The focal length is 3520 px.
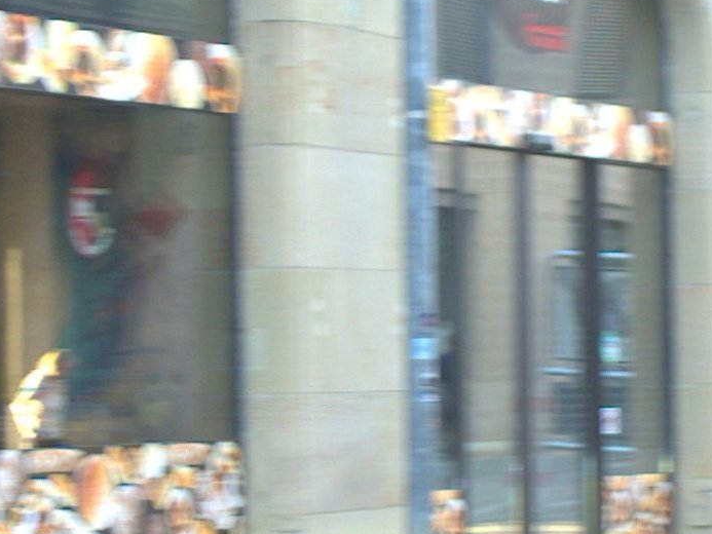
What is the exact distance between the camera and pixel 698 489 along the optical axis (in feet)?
53.1

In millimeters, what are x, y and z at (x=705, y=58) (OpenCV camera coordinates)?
(1585, -942, 16187)

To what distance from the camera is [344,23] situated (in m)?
12.7

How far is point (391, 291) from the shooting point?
12.9 meters

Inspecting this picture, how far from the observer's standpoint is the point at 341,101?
12623 mm

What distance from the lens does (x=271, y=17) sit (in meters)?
12.6

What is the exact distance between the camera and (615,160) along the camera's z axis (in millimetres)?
15308

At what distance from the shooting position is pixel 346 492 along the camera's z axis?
1259cm

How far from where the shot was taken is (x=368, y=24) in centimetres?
1282

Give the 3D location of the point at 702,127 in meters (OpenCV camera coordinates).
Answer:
(1.58, -0.63, 16.21)

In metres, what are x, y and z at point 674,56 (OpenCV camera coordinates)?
(1.46, -0.96, 16.34)

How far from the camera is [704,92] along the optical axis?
53.2ft
